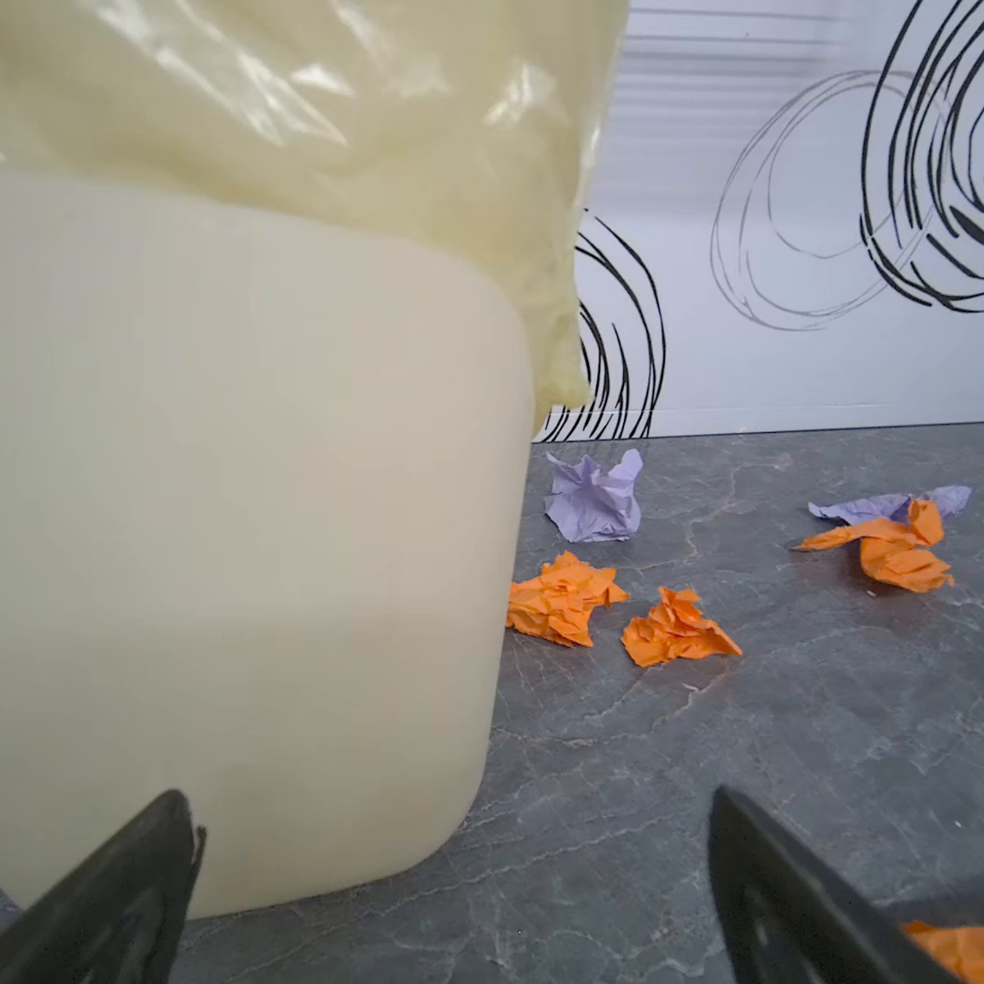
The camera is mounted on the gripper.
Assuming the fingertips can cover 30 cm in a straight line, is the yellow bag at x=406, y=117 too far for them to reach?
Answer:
No.
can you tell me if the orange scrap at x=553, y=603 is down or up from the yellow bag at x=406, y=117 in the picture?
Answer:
down
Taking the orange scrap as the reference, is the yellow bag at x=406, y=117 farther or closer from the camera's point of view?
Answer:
closer
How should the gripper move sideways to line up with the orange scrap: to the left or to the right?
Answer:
right
